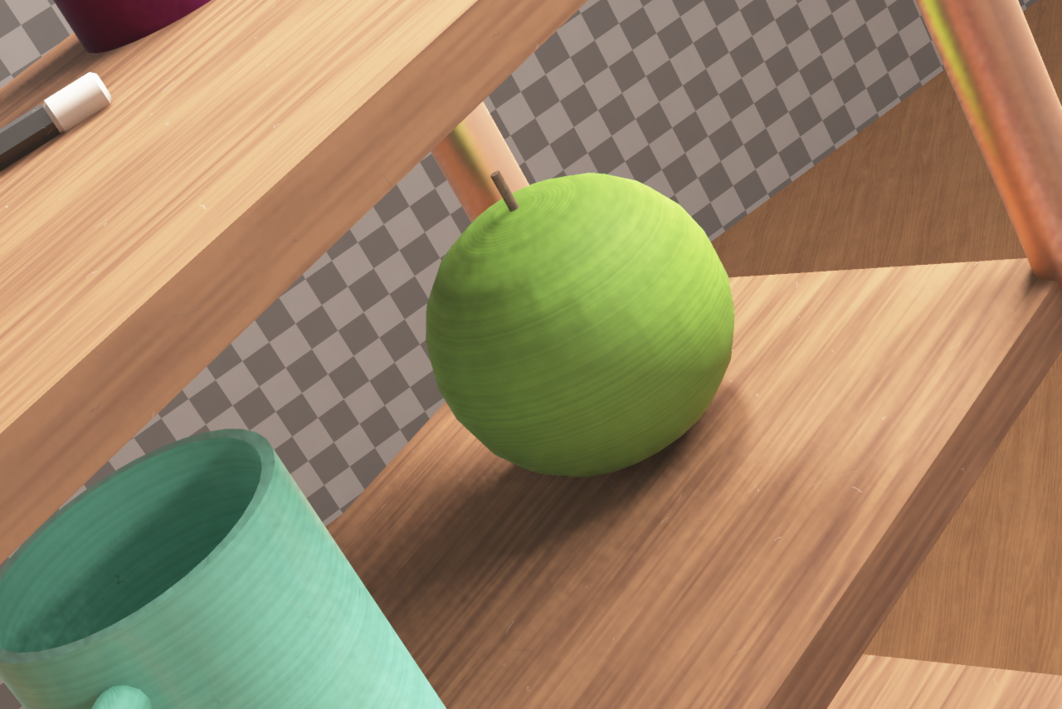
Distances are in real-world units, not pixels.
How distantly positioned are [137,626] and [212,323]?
0.091 metres

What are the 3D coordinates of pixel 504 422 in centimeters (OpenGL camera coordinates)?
(-0.6, -1.6, -46.3)

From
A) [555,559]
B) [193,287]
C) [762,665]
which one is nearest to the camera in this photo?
[193,287]

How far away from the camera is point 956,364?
0.458 m

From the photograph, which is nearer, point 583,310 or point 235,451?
point 235,451

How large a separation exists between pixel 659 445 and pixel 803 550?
0.058 metres

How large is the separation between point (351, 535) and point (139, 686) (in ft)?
0.533

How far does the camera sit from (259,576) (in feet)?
1.240

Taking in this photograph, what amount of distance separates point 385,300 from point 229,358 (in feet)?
1.030

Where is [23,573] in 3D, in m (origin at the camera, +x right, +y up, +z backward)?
(-0.108, -0.046, -0.417)

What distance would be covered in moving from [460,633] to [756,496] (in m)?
0.077

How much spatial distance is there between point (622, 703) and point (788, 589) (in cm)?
4.3

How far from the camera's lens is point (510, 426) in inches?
18.20

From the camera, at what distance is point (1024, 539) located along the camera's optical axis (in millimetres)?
2701

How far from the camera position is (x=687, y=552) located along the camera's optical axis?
0.447 meters

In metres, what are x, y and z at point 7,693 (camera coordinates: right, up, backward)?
(-0.944, -0.611, -3.540)

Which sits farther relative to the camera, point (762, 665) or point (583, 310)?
point (583, 310)

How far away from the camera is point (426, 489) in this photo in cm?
53.2

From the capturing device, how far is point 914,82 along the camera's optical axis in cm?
407.2

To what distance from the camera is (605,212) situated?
0.460 meters

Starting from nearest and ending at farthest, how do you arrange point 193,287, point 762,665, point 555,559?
point 193,287
point 762,665
point 555,559

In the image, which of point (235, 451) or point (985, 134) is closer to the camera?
point (235, 451)

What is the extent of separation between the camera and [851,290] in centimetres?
51.1
